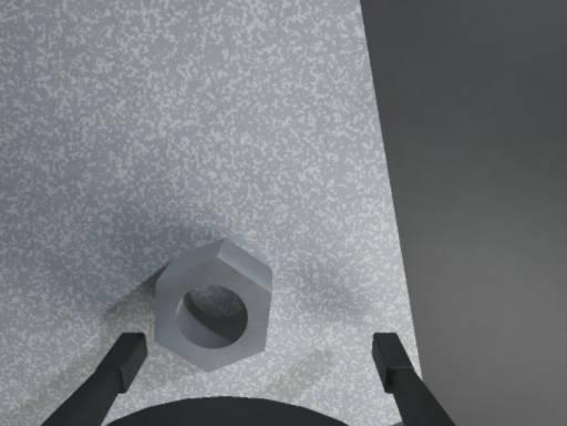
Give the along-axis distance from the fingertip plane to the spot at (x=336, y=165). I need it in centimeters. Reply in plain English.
That'd be 1.6 cm.
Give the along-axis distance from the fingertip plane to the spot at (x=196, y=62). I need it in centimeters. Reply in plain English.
That'd be 1.6 cm.
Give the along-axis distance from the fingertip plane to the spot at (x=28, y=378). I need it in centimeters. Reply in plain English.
That'd be 0.9 cm.
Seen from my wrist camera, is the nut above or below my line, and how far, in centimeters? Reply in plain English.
Around 0.5 cm up, I think.
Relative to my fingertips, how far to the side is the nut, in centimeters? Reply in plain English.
That's 2.1 cm to the left.
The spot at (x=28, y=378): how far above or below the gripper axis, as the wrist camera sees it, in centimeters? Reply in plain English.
2.4 cm down in the wrist view.
